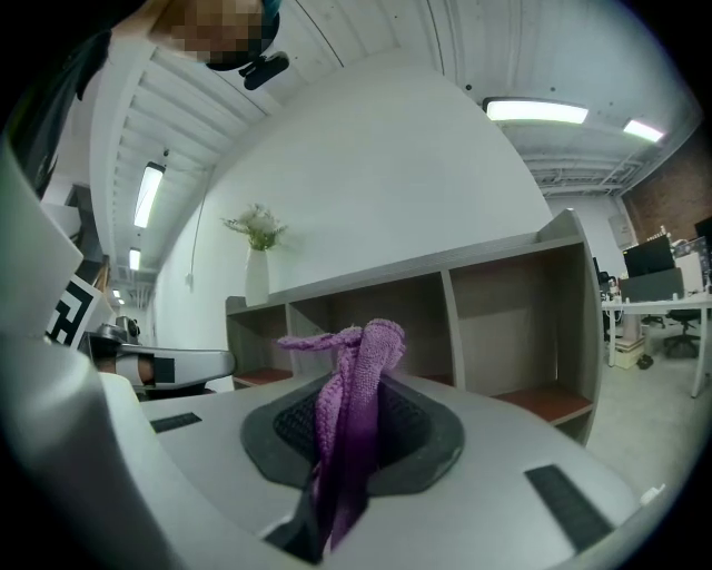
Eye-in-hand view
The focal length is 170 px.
Q1. Is point (220, 175) or point (421, 292) the nearer one?
A1. point (421, 292)

Q2. Find the distance between point (218, 187) and the camera. In m, please. No need to be exact. Digits only.
A2. 0.99

Q3. Depth of point (218, 333) from the viewer, in m? No need to be exact. Digits only.
A3. 0.71

